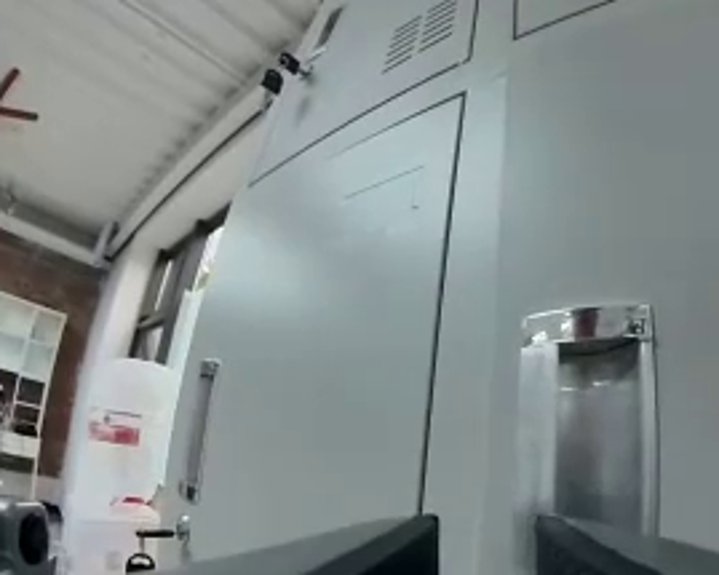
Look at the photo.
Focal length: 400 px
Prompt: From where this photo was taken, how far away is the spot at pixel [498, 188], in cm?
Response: Approx. 17 centimeters

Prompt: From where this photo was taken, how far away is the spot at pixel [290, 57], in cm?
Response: Approx. 42 centimeters

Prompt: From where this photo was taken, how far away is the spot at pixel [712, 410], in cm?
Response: Approx. 8 centimeters

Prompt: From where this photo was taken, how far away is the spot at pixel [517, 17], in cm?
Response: Approx. 21 centimeters

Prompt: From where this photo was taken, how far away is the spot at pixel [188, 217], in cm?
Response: Approx. 319 centimeters

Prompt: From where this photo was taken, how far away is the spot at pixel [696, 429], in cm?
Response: Approx. 8 centimeters

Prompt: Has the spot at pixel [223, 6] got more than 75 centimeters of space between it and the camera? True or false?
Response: True

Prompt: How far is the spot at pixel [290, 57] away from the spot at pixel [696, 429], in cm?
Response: Approx. 48 centimeters

